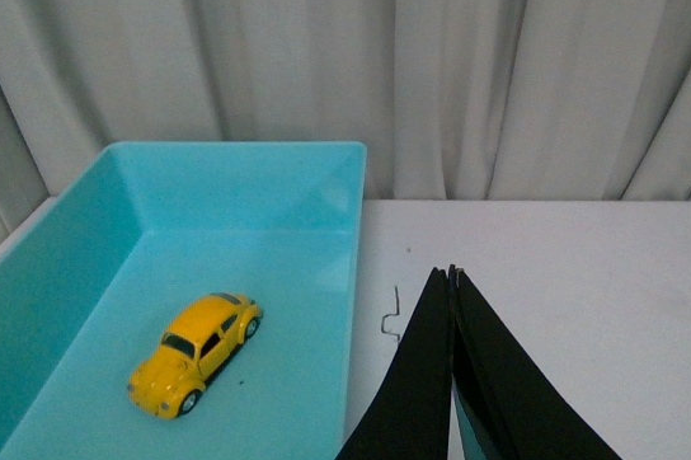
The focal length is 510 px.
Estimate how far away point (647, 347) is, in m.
0.41
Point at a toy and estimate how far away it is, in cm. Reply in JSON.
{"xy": [216, 323], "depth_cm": 36.9}
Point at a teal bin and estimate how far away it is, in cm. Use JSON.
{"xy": [168, 224], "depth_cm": 51.7}
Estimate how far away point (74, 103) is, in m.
0.49
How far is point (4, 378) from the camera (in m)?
0.34
